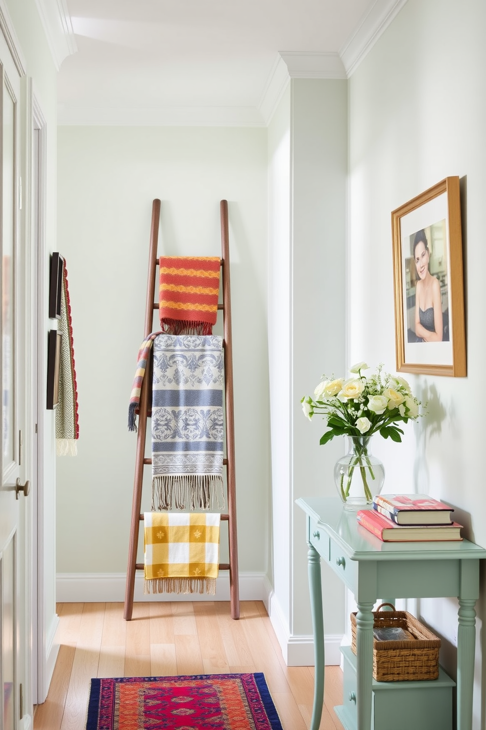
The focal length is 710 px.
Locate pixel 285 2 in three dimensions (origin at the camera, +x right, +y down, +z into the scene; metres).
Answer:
(0.16, -1.33, 2.58)

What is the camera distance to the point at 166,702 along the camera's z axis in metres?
2.67

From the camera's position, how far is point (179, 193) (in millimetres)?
3844

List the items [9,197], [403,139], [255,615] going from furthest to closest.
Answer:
1. [255,615]
2. [403,139]
3. [9,197]

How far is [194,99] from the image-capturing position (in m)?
3.67

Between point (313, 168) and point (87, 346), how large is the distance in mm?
1555

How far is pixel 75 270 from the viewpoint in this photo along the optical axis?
381cm

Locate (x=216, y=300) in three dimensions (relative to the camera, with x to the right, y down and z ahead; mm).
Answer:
(-138, -336, 3711)

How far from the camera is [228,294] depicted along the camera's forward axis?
3.72 meters

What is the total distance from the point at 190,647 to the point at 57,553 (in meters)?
1.02

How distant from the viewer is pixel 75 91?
354 cm

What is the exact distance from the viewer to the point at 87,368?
3.81 metres

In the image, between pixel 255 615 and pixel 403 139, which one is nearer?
pixel 403 139

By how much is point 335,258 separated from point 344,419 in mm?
951

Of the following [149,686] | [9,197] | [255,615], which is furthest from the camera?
[255,615]

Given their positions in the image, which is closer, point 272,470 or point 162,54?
point 162,54

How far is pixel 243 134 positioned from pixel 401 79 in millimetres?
1589

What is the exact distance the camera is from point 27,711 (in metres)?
2.18

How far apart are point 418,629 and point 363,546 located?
1.53 ft

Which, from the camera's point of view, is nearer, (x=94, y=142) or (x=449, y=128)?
(x=449, y=128)

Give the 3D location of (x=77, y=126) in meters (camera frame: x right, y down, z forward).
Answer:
(-0.89, -1.28, 3.78)

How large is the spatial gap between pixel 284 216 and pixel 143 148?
105 centimetres

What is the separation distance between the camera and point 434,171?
2.11 metres
